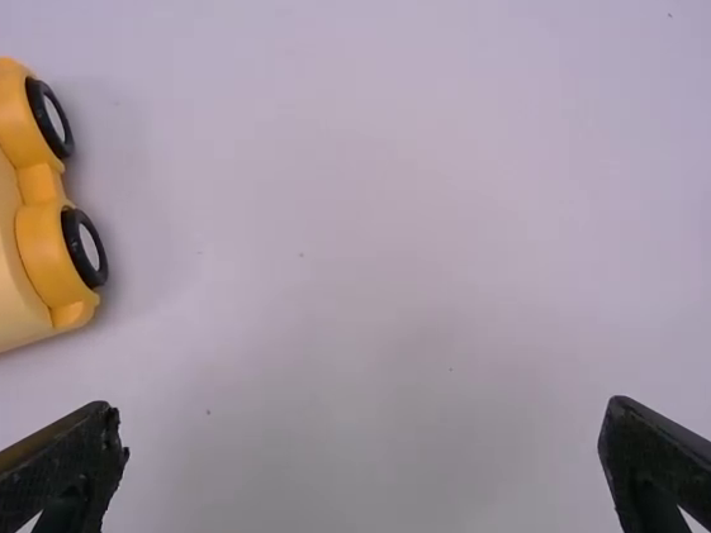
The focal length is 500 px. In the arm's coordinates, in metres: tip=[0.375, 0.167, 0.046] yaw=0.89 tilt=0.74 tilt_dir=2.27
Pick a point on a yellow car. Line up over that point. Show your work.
Yellow car: at (28, 253)
Where the gripper would land: (323, 408)
Offset right in the picture ≈ -0.084 m
Offset up in the picture ≈ 0.044 m
Picture right, in the arm's axes = (cos(yaw), sin(yaw)) = (cos(0.89), sin(0.89)) = (0.629, 0.777)
Picture up, in the arm's axes = (-sin(yaw), cos(yaw)) = (-0.777, 0.629)
Move = offset right × picture right + offset up × picture up = -0.084 × (0.629, 0.777) + 0.044 × (-0.777, 0.629) = (-0.087, -0.038) m
New position = tip + move = (0.375, 0.167) + (-0.087, -0.038) = (0.288, 0.129) m
Length of the move = √((-0.087)² + (-0.038)²) = 0.095 m
Lined up before the move (within 0.02 m)? 0.095 ≥ 0.02, so no
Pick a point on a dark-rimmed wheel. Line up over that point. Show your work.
Dark-rimmed wheel: at (86, 252)
Where the gripper would land: (323, 408)
Offset right in the picture ≈ -0.074 m
Offset up in the picture ≈ 0.047 m
Picture right, in the arm's axes = (cos(yaw), sin(yaw)) = (cos(0.89), sin(0.89)) = (0.629, 0.777)
Picture up, in the arm's axes = (-sin(yaw), cos(yaw)) = (-0.777, 0.629)
Move = offset right × picture right + offset up × picture up = -0.074 × (0.629, 0.777) + 0.047 × (-0.777, 0.629) = (-0.083, -0.028) m
New position = tip + move = (0.375, 0.167) + (-0.083, -0.028) = (0.292, 0.139) m
Length of the move = √((-0.083)² + (-0.028)²) = 0.088 m
Lined up before the move (within 0.02 m)? 0.088 ≥ 0.02, so no
